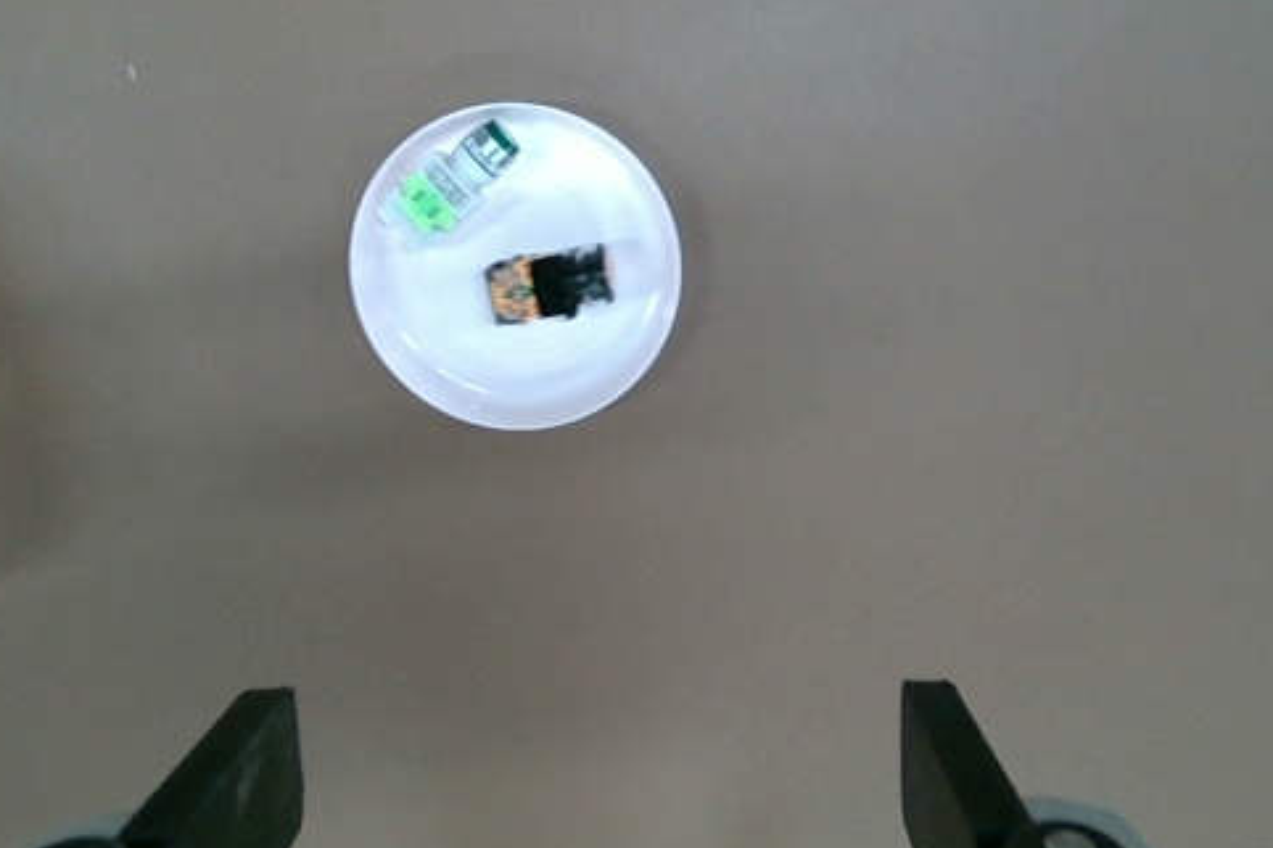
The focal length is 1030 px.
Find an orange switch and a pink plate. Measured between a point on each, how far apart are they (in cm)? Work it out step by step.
Orange switch: at (545, 283), depth ≈ 56.0 cm
Pink plate: at (415, 355), depth ≈ 59.0 cm
Gap in the image plane ≈ 8.8 cm
Depth gap = 59.0 - 56.0 = 3.0 cm
Distance = √(gap in the image plane² + depth gap²) = √(8.8² + 3.0²) = 9.3 cm
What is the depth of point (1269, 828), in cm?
66.4
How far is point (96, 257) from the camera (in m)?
0.58
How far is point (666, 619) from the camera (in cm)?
63.2
